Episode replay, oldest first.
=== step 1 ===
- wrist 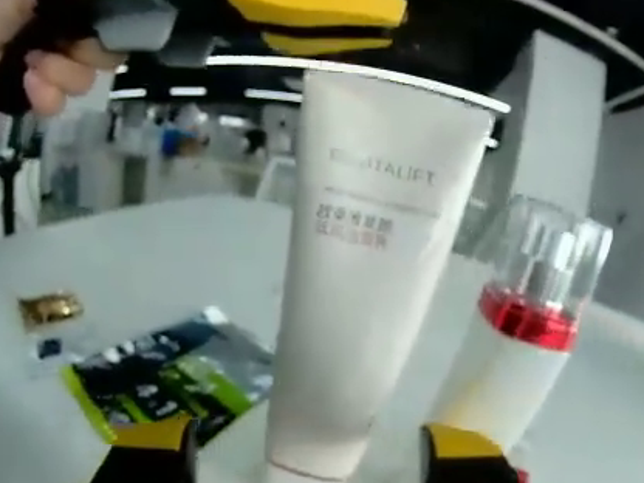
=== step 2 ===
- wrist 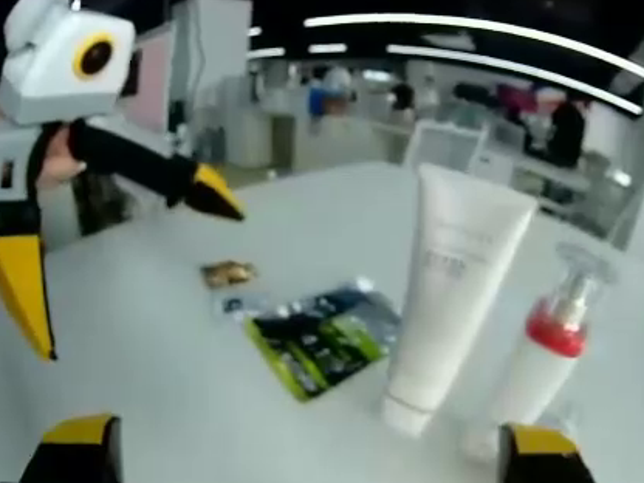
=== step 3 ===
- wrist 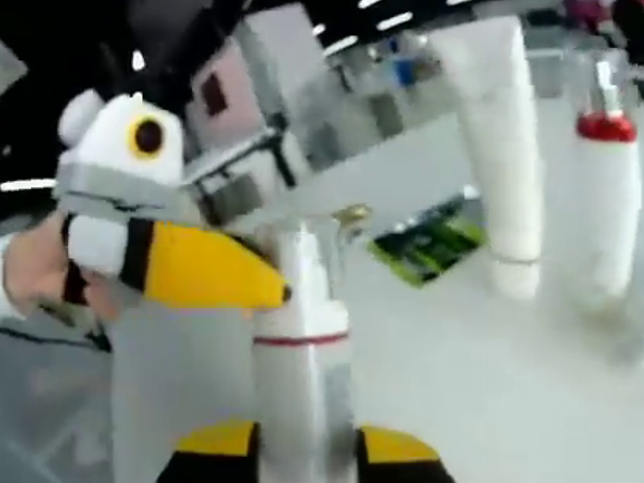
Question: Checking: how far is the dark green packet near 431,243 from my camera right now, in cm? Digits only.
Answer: 31.5

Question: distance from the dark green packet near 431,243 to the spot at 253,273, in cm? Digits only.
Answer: 25.2

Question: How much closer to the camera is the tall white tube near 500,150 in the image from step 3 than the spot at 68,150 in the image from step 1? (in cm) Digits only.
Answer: 278.1

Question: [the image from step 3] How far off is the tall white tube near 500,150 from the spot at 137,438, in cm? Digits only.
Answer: 34.6

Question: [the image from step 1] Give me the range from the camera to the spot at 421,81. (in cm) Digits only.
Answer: 430.6

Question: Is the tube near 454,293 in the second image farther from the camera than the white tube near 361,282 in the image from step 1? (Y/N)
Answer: Y

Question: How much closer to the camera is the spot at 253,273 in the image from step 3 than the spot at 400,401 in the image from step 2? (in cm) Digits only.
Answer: 10.7

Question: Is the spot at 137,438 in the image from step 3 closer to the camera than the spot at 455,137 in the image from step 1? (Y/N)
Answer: N

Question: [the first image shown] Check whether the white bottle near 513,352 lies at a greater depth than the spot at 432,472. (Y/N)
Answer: Y

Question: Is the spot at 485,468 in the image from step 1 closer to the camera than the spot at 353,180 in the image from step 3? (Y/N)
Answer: Y

